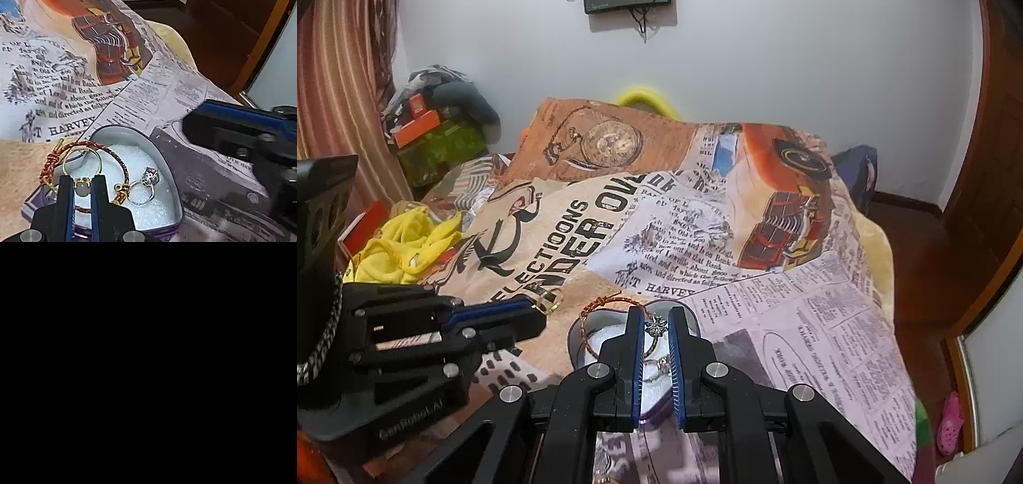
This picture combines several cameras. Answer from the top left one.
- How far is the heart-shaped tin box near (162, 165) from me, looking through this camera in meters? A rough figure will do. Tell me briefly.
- It's about 0.21 m away.
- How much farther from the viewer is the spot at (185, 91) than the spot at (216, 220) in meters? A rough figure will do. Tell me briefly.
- Around 0.12 m, I think.
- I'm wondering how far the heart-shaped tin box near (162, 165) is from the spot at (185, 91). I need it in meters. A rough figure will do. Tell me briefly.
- That's roughly 0.15 m.
